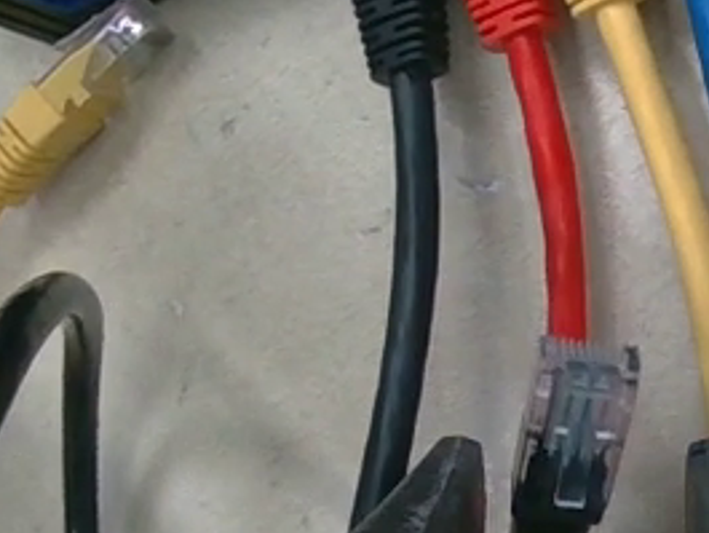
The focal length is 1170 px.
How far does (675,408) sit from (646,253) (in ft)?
0.076

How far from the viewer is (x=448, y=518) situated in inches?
4.43

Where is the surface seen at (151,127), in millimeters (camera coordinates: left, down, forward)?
(34, -24, 217)

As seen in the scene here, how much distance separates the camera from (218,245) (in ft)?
0.681

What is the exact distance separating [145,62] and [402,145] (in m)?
0.066

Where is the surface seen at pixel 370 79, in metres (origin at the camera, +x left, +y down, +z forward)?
(-0.003, -0.030, 0.193)

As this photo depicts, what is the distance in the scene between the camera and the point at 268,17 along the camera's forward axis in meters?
0.204

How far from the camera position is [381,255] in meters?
0.190

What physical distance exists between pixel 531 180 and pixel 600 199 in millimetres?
12

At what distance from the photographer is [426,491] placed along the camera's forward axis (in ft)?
0.391

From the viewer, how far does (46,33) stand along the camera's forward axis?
0.221 meters

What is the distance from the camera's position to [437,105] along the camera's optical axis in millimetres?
186

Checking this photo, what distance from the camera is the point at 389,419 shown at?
0.529 feet

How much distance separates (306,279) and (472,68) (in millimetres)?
44

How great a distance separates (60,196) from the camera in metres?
0.228

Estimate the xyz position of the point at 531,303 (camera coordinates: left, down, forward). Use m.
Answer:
(-0.027, 0.006, 0.175)

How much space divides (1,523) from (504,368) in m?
0.108
